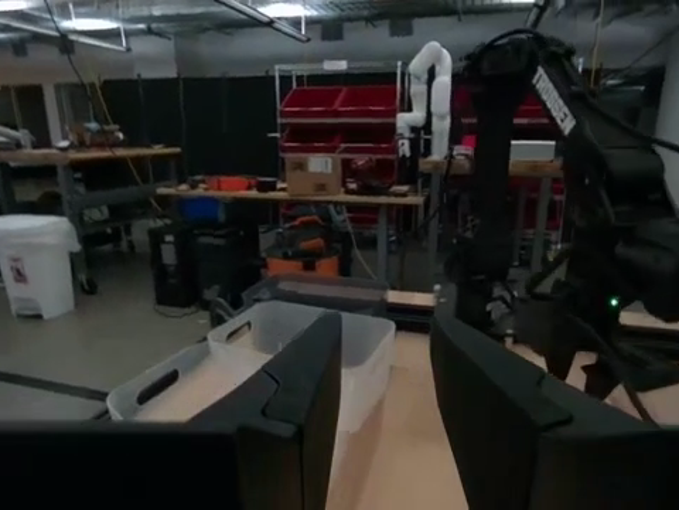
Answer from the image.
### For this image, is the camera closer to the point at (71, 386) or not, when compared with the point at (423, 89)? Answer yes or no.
Yes.

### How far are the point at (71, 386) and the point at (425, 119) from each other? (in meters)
~2.23 m.

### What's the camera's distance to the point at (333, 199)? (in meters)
~2.76 m.

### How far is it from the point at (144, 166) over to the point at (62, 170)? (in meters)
~0.81 m.

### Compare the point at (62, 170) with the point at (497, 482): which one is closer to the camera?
The point at (497, 482).

